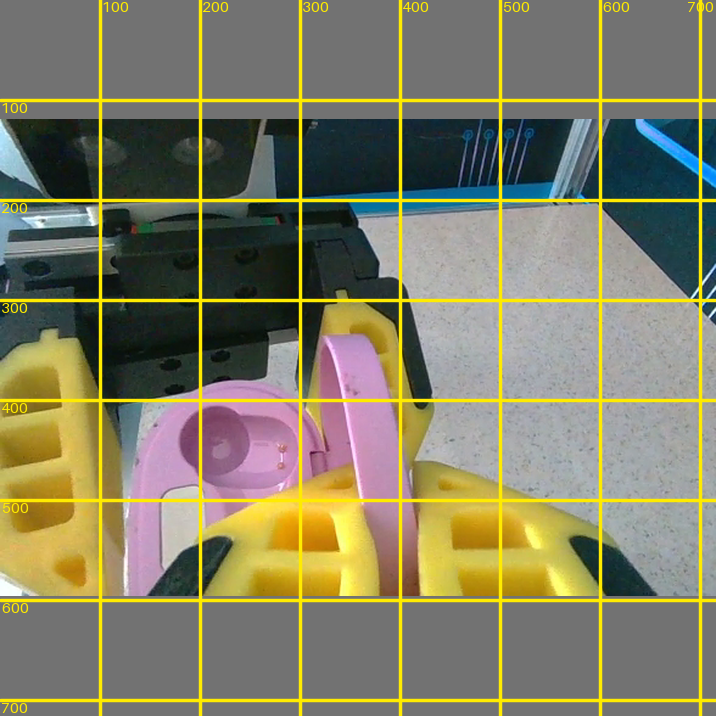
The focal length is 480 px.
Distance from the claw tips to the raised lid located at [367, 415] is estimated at 1 inch.
